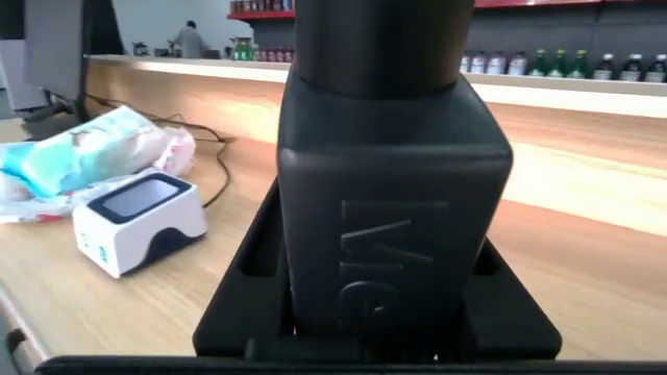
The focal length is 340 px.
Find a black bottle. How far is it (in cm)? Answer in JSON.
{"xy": [394, 150], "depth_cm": 5.3}
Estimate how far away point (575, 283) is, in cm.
34.6
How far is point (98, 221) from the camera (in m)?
0.351
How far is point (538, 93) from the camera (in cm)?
37.6
